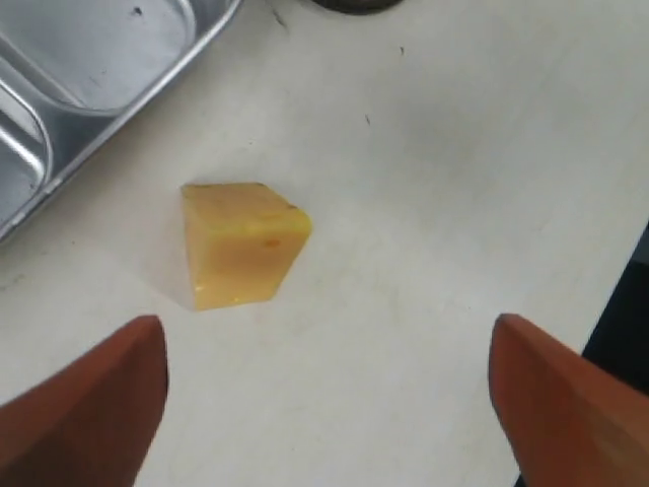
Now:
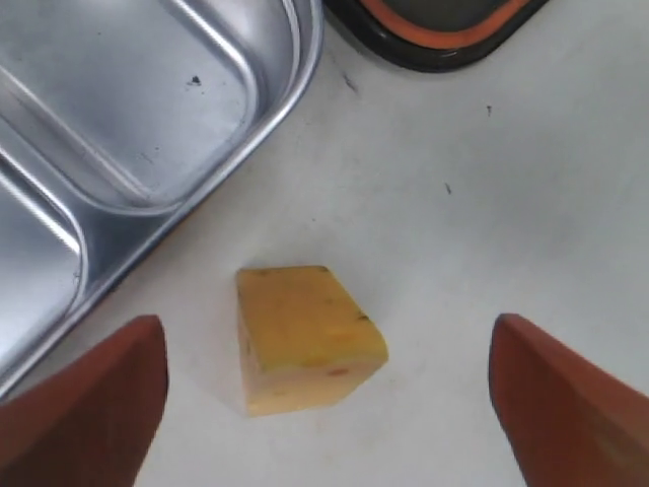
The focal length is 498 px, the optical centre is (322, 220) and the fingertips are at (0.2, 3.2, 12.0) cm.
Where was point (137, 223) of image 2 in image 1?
[93, 122]
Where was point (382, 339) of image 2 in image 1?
[308, 218]
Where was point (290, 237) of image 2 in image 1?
[229, 158]
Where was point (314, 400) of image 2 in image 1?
[252, 286]
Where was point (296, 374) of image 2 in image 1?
[236, 241]
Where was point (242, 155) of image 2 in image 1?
[183, 63]
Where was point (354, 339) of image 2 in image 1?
[284, 218]
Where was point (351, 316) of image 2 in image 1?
[282, 206]
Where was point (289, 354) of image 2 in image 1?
[231, 226]
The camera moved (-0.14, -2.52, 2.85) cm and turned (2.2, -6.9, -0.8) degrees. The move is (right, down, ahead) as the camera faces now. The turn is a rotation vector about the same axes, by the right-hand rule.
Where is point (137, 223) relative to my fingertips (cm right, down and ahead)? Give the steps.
Same point in image 1: (93, 122)
Lens distortion: small
With the camera's turn undone = (93, 122) rotated by (-2.2, 6.9, 0.8) degrees = (165, 143)
Shift in y = 143 - 223 = -80 px
Pixels from centre = 143 - 220 = -77 px
Depth = (focal length * move down - pixels from centre * move ahead) / shift = (498 * (-2.52) - (-77) * 2.85) / (-80) = (-1254.96 - (-219.45)) / (-80) = -1035.51 / (-80) = 12.9 cm
Right of the camera = (x - centre x) * depth / focal length = (137 - 322) * 12.9 / 498 = -4.8 cm
Down from the camera = (y - centre y) * depth / focal length = (223 - 220) * 12.9 / 498 = 0.1 cm
From the fingertips = (right, down, depth) - fingertips = (-4.8, 0.1, 12.9) - (0.2, 3.2, 12.0) = (-5.0, -3.1, 0.9) cm
Would closing now pinch that exact spot? no
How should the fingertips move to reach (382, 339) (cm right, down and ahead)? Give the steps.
Same point in image 1: (308, 218)
Lens distortion: small
With the camera's turn undone = (308, 218) rotated by (-2.2, 6.9, 0.8) degrees = (368, 237)
Shift in y = 237 - 339 = -102 px
Pixels from centre = 237 - 220 = 17 px
Depth = (focal length * move down - pixels from centre * move ahead) / shift = (498 * (-2.52) - 17 * 2.85) / (-102) = (-1254.96 - 48.45) / (-102) = -1303.41 / (-102) = 12.8 cm
Right of the camera = (x - centre x) * depth / focal length = (382 - 322) * 12.8 / 498 = 1.5 cm
Down from the camera = (y - centre y) * depth / focal length = (339 - 220) * 12.8 / 498 = 3.1 cm
From the fingertips = (right, down, depth) - fingertips = (1.5, 3.1, 12.8) - (0.2, 3.2, 12.0) = (1.3, -0.1, 0.8) cm
Would closing now pinch that exact spot? maybe
